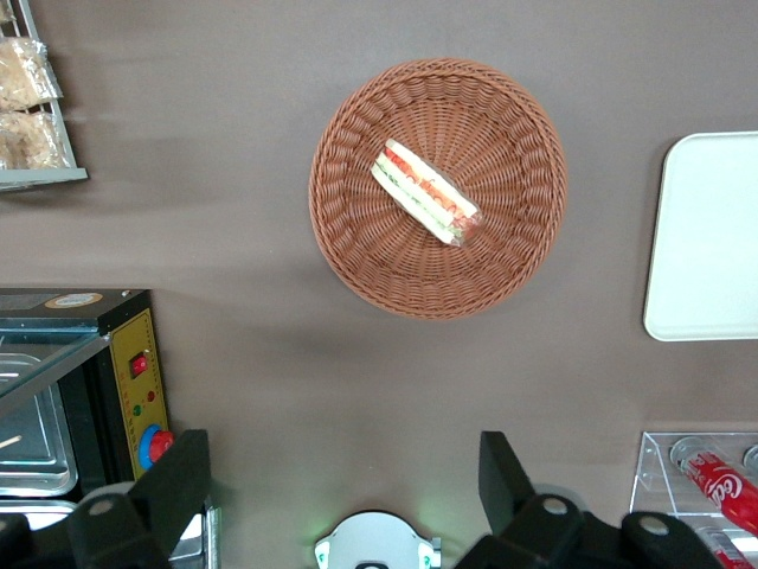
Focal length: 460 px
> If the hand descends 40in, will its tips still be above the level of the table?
nope
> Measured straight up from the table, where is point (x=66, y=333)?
5.1in
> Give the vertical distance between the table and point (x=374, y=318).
0.0in
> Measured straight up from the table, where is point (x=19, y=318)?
4.8in
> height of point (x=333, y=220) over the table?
1.4in
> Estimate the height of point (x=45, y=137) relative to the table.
1.7in
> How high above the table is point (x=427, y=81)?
1.8in
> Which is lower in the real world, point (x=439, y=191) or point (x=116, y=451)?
point (x=439, y=191)
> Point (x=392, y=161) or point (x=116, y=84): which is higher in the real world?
point (x=392, y=161)
